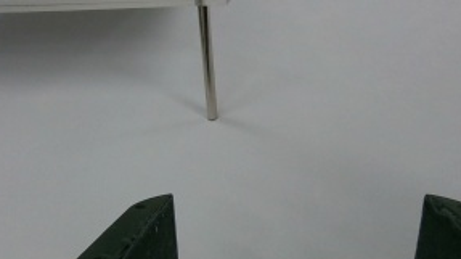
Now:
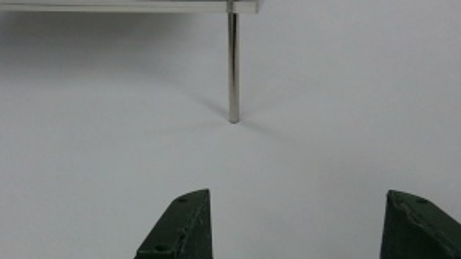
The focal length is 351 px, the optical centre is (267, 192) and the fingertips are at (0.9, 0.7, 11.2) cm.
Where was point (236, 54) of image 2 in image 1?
[209, 50]
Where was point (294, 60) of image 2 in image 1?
[272, 55]
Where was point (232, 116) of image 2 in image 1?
[210, 114]
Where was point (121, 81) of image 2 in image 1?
[96, 82]
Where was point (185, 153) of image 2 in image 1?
[161, 154]
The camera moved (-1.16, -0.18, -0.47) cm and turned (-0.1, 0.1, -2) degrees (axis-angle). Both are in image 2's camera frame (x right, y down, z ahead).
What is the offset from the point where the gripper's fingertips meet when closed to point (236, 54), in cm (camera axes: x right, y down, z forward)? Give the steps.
Same point in image 1: (209, 50)
Lens distortion: small
Without the rotation = (209, 50) rotated by (0.1, -0.1, 2) degrees = (213, 47)
Disparity in x = 213 − 236 = -23 px
Pixels from centre = 213 − 267 = -54 px
Depth = (focal length × move right − pixels from centre × move ahead) / disparity = (351 × (-1.16) − (-54) × (-0.47)) / (-23) = (-407.16 − 25.38) / (-23) = -432.54 / (-23) = 18.8 cm
Right of the camera = (x − centre x) × depth / focal length = (236 − 267) × 18.8 / 351 = -1.7 cm
Down from the camera = (y − centre y) × depth / focal length = (54 − 192) × 18.8 / 351 = -7.4 cm
Offset = (right, down, depth) − fingertips = (-1.7, -7.4, 18.8) − (0.9, 0.7, 11.2) = (-2.6, -8.1, 7.6) cm
Between the fingers? no
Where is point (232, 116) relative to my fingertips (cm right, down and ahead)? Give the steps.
Same point in image 1: (210, 114)
Lens distortion: small
Without the rotation = (210, 114) rotated by (0.1, -0.1, 2) degrees = (212, 111)
Disparity in x = 212 − 232 = -20 px
Pixels from centre = 212 − 267 = -55 px
Depth = (focal length × move right − pixels from centre × move ahead) / disparity = (351 × (-1.16) − (-55) × (-0.47)) / (-20) = (-407.16 − 25.85) / (-20) = -433.01 / (-20) = 21.7 cm
Right of the camera = (x − centre x) × depth / focal length = (232 − 267) × 21.7 / 351 = -2.2 cm
Down from the camera = (y − centre y) × depth / focal length = (116 − 192) × 21.7 / 351 = -4.7 cm
Offset = (right, down, depth) − fingertips = (-2.2, -4.7, 21.7) − (0.9, 0.7, 11.2) = (-3.1, -5.4, 10.5) cm
Between the fingers? no
